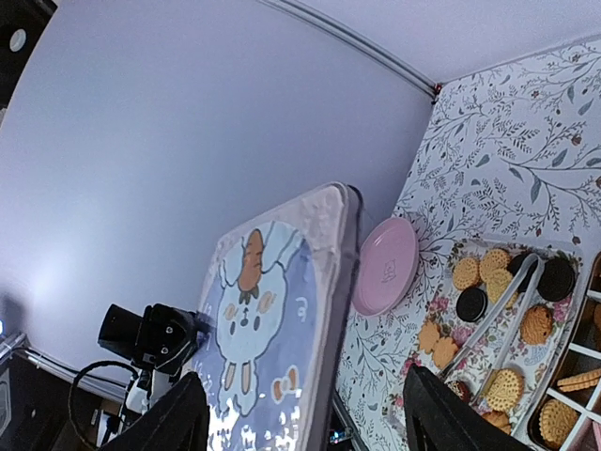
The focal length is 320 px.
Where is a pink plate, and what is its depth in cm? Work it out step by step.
Pixel: (389, 251)
Opposite edges: (379, 313), (395, 218)
Apparent span = √((395 − 379)² + (313 − 218)²) = 96 px
True span ≈ 18.3 cm
Distance from the camera = focal length × true span ÷ apparent span = 320 × 18.3 ÷ 96 = 61.0 cm
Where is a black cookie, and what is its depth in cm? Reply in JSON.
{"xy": [472, 301], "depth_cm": 36.3}
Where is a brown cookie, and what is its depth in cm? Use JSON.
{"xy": [537, 323], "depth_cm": 26.4}
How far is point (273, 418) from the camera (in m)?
0.13
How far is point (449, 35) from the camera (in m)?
0.50
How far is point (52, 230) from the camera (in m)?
0.57
